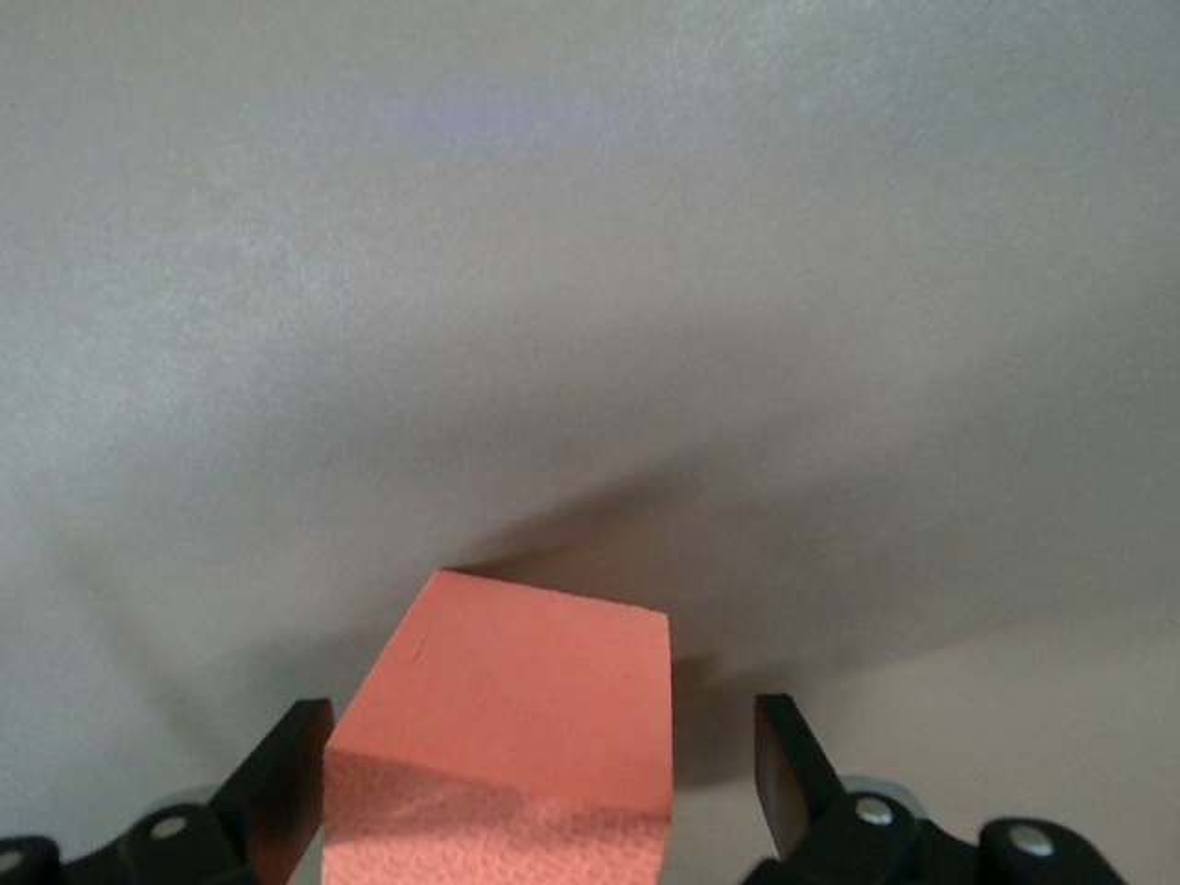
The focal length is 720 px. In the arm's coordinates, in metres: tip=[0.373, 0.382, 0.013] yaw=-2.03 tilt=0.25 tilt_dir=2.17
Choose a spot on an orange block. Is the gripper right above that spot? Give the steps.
Orange block: at (498, 755)
Where the gripper would land: (559, 661)
Error right in the picture: about -0.001 m
Error up in the picture: about 0.022 m (measured parallel to the ground, though from here the point appears below the landing spot)
Picture right, in the arm's axes = (cos(yaw), sin(yaw)) = (cos(-2.03), sin(-2.03)) = (-0.443, -0.896)
Picture up, in the arm's axes = (-sin(yaw), cos(yaw)) = (0.896, -0.443)
Move = error right * picture right + error up * picture up = -0.001 * (-0.443, -0.896) + 0.022 * (0.896, -0.443) = (0.020, -0.009) m
Goal = tip + move = (0.373, 0.382) + (0.020, -0.009) = (0.393, 0.373) m
Distance to move = sqrt(0.020^2 + (-0.009)^2) = 0.022 m
Lined up (within 0.02 m)? 0.022 >= 0.02, so no
